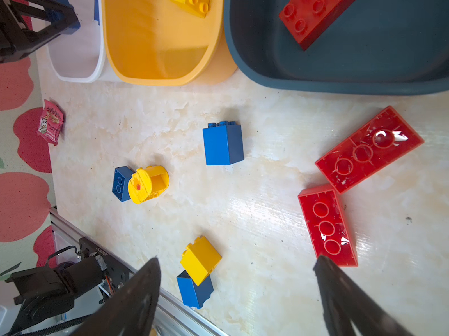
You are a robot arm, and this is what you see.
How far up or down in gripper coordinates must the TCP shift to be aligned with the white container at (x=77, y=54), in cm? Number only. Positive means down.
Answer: -9.5
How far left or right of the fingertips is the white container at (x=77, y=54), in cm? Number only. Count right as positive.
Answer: -26.6
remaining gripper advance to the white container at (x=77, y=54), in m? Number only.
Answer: 0.297
